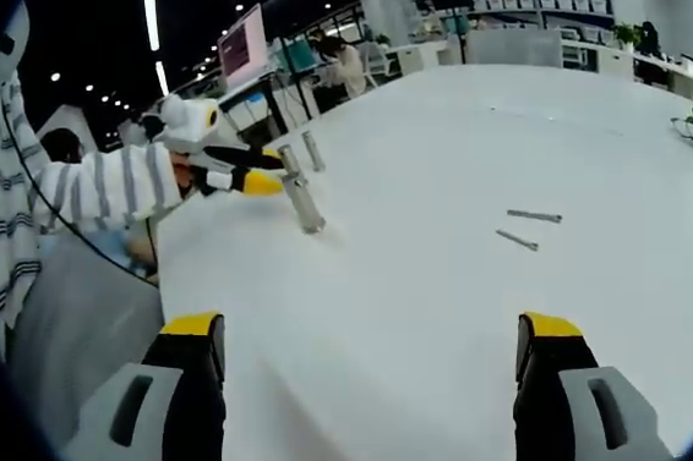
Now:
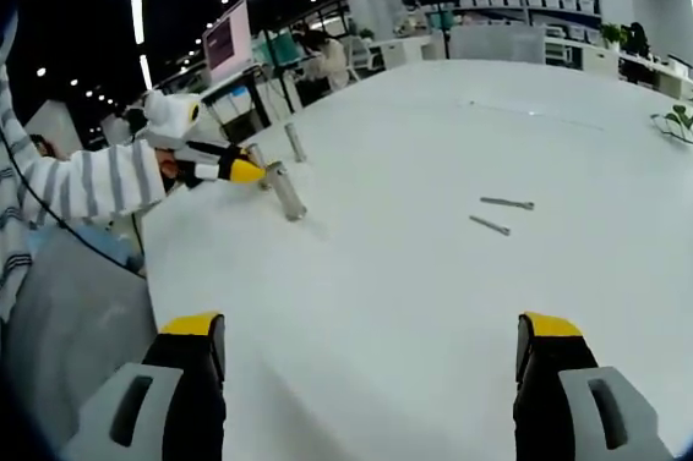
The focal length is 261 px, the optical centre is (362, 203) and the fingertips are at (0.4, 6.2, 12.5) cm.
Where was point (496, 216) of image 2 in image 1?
[523, 230]
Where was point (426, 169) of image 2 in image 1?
[448, 179]
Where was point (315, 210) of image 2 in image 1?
[331, 221]
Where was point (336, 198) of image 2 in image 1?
[354, 209]
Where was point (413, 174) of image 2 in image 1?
[434, 184]
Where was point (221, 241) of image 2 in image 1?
[235, 252]
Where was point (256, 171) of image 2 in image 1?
[271, 182]
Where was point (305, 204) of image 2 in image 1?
[323, 216]
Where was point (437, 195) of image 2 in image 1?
[460, 206]
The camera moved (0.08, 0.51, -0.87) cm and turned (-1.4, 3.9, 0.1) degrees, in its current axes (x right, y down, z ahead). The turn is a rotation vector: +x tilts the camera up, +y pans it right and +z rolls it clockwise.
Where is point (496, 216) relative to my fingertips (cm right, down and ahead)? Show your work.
Match in image 1: (523, 230)
Lens distortion: too large to triangulate
Depth by eye ≈ 20.6 cm
Right of the camera ≈ 11.6 cm
Down from the camera ≈ 1.1 cm
From the fingertips = (right, down, depth) - fingertips = (11.6, 1.1, 20.6) - (0.4, 6.2, 12.5) = (11.2, -5.1, 8.1) cm
If I closed now, would that point be between the fingertips? no
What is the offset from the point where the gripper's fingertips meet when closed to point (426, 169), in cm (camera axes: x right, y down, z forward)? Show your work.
Match in image 1: (448, 179)
Lens distortion: small
With the camera's turn undone = (448, 179) rotated by (1.4, -3.9, -0.1) degrees = (429, 173)
Disparity in y = 173 - 169 = 4 px, too small to triangulate
Depth by eye ≈ 29.2 cm
Right of the camera ≈ 7.3 cm
Down from the camera ≈ -3.9 cm
From the fingertips = (right, down, depth) - fingertips = (7.3, -3.9, 29.2) - (0.4, 6.2, 12.5) = (6.9, -10.1, 16.7) cm
If I closed now, would that point be between the fingertips? no
